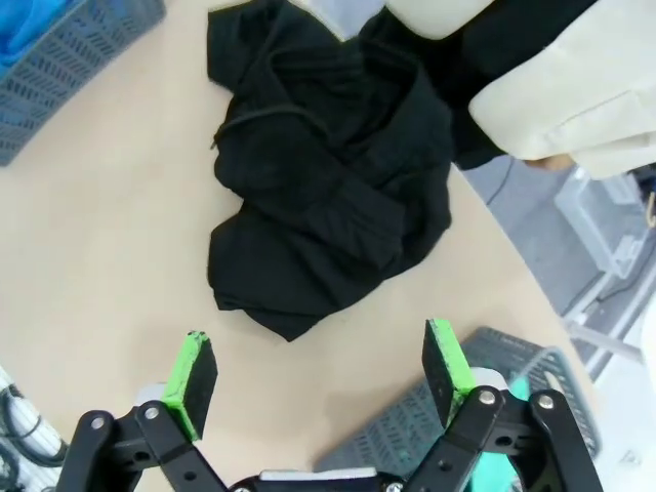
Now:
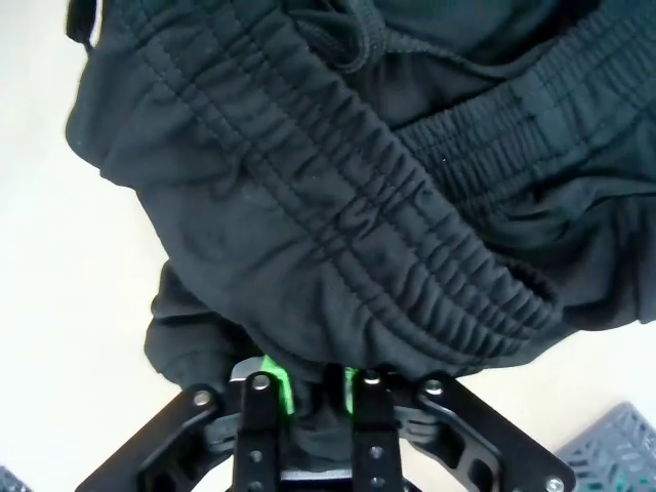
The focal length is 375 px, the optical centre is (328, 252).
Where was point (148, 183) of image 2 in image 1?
[238, 178]
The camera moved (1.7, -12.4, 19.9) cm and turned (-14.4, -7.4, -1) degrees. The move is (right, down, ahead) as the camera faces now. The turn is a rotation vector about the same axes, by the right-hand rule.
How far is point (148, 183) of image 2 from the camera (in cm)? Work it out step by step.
Same point in image 1: (238, 178)
Lens distortion: too large to triangulate
Estimated depth ~ 10.2 cm
